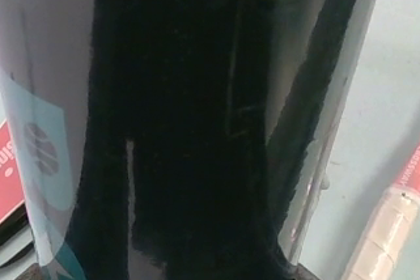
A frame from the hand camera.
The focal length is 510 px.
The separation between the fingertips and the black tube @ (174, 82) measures 8.6 centimeters.
